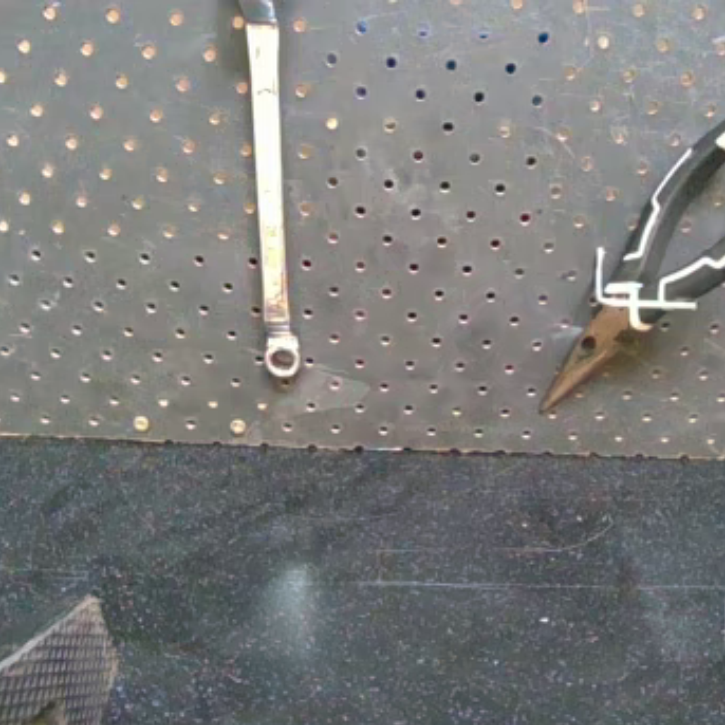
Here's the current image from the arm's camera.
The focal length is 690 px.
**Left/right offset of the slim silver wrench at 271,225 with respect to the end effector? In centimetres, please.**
Left by 9 centimetres.

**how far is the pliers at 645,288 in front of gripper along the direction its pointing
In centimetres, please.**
24 centimetres.

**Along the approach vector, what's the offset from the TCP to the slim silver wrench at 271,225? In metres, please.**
0.24 metres.

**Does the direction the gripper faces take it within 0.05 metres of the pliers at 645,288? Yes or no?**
No.

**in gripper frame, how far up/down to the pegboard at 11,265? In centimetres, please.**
Down by 2 centimetres.

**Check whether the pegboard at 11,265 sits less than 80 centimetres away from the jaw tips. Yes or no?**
Yes.

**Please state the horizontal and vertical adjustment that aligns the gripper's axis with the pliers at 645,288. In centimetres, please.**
Right by 9 centimetres; down by 3 centimetres.

